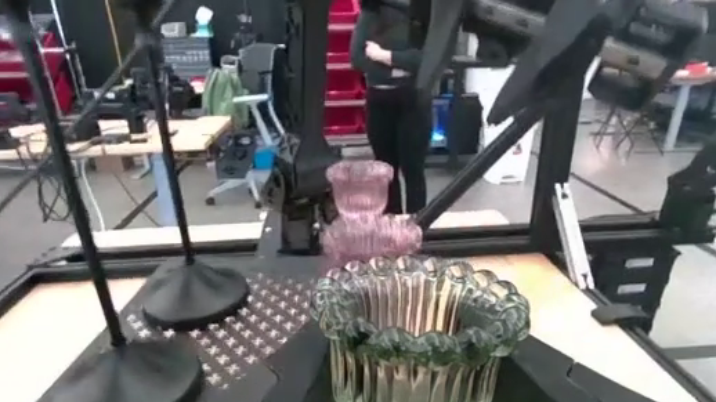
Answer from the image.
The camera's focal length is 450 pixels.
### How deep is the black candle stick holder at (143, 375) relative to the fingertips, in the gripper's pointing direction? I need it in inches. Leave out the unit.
3

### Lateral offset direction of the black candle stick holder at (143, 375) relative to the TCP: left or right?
left

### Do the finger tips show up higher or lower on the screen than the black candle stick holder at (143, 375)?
higher

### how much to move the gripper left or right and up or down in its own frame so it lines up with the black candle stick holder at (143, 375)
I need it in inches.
left by 5, down by 3

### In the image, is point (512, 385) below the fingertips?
yes

